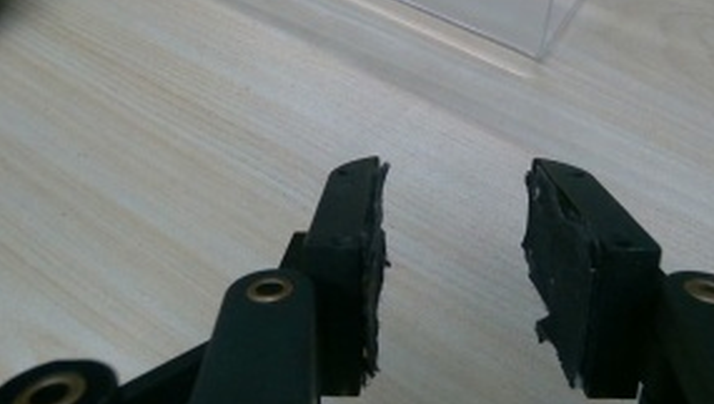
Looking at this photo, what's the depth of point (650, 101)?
About 16.5 cm.
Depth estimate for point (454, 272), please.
15.4 cm.
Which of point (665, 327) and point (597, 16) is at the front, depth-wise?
Point (665, 327) is nearer.
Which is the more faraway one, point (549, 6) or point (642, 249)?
Point (549, 6), it's more distant.
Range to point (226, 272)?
16.5 cm or so.
